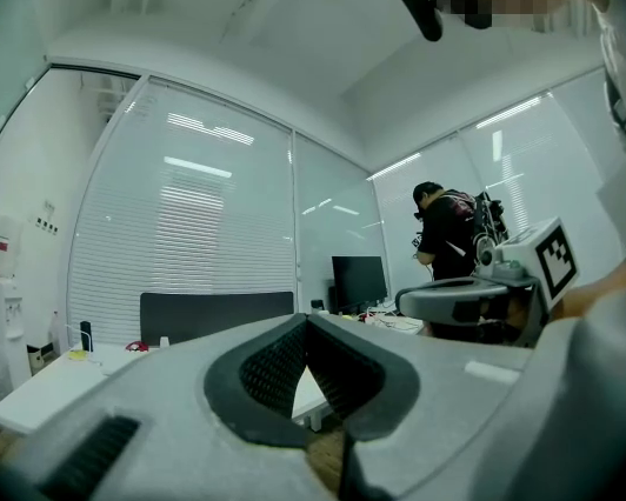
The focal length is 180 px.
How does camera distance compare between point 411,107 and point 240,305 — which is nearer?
point 240,305

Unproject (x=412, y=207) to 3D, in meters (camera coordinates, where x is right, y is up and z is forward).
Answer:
(1.130, 0.463, 1.828)

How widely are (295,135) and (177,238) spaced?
1.328m

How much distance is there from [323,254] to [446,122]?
2.035 meters

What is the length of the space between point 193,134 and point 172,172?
1.053 feet

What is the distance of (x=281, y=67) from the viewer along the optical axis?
1.481m

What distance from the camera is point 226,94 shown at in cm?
96.8

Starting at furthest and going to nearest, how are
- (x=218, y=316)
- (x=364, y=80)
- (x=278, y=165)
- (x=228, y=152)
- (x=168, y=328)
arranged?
1. (x=364, y=80)
2. (x=278, y=165)
3. (x=228, y=152)
4. (x=218, y=316)
5. (x=168, y=328)

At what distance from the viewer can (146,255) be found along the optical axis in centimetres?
64.5

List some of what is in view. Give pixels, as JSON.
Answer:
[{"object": "desk", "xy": [47, 393]}]

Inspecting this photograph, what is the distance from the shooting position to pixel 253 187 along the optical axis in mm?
1092

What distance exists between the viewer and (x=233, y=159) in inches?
40.16

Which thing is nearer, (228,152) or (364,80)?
(228,152)

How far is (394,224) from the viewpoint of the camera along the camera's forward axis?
1.998m

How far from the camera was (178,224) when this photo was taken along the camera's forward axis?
0.766 m

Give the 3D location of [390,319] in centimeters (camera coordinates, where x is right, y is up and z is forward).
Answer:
(51.7, -47.2, 113.3)

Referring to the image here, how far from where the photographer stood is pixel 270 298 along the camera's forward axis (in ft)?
3.278

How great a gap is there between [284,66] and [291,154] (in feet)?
4.911
